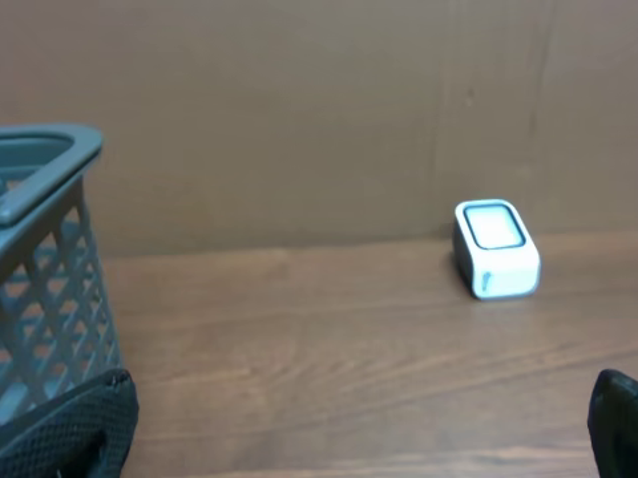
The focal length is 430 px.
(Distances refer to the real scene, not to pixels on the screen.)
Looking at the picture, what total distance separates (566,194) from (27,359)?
28.23 inches

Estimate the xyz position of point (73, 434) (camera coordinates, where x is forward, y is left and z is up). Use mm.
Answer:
(77, 42, -33)

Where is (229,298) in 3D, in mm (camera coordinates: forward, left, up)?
(607, 122, -82)

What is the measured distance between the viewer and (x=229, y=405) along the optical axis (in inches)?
17.80

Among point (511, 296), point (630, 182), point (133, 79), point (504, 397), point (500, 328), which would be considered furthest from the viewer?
point (630, 182)

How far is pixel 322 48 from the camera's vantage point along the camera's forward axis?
22.71 inches

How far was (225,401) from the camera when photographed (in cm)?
45.8

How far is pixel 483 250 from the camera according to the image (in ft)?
1.812

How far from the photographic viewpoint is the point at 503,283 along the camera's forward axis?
55.2 cm

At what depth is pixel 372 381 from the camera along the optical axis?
1.520ft

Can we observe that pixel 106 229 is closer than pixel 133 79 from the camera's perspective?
No

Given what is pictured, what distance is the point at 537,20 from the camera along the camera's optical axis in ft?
1.796

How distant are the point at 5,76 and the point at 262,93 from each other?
1.121ft

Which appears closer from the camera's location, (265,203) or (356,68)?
(356,68)

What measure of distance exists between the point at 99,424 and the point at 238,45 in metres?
0.580

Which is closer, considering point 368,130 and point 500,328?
point 500,328

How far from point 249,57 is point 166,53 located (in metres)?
0.108

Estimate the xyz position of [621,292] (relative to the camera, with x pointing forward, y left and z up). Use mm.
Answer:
(554, -414, -74)

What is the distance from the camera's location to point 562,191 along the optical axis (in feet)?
2.194

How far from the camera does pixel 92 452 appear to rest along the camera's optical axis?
86 mm

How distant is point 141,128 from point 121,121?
2.8 centimetres

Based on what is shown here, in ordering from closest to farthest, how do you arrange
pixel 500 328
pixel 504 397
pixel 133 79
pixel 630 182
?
pixel 504 397, pixel 500 328, pixel 133 79, pixel 630 182

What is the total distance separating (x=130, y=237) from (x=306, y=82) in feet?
1.252
